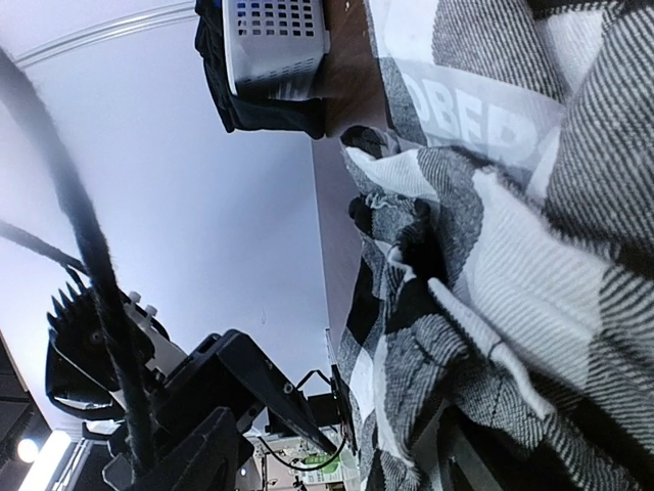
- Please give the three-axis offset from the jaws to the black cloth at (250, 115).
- Left by 10.4 cm, up by 7.1 cm and forward by 37.2 cm.
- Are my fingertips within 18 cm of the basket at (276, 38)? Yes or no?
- No.
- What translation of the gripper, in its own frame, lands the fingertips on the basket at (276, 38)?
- Left by 5.8 cm, up by 15.3 cm and forward by 29.4 cm.
